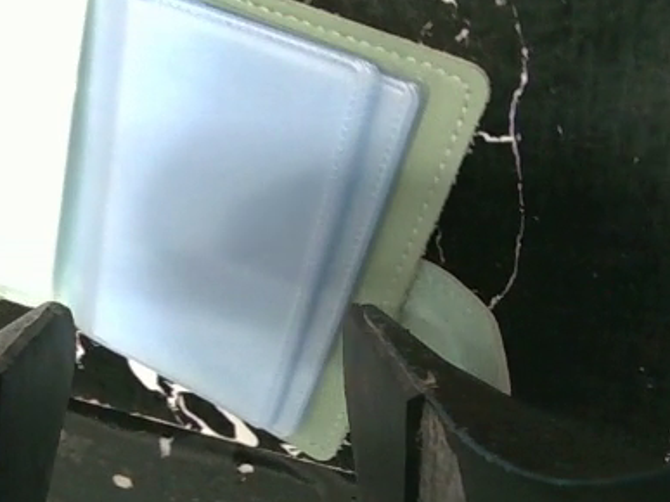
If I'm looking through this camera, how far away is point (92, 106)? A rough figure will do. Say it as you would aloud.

sixteen centimetres

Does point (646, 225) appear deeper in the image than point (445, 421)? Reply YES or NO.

YES

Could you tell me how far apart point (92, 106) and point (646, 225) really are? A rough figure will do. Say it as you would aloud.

twelve centimetres

